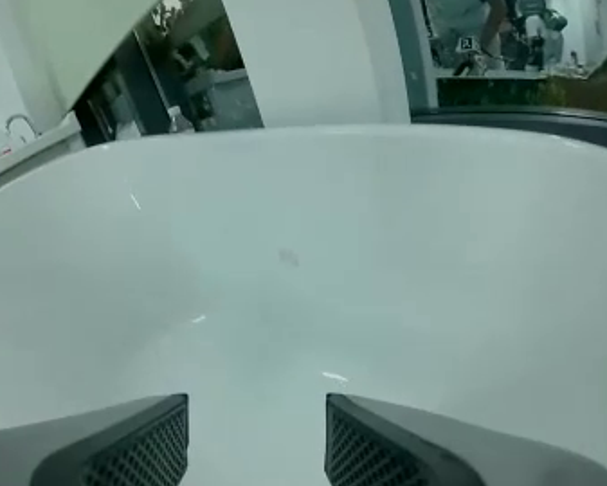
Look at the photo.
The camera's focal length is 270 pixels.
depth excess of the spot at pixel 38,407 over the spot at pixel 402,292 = 102 mm
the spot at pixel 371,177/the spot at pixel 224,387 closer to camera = the spot at pixel 371,177
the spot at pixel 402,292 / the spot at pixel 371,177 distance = 162 mm
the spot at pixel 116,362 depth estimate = 607 mm
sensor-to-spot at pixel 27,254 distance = 541 mm
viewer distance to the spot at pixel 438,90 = 609 mm
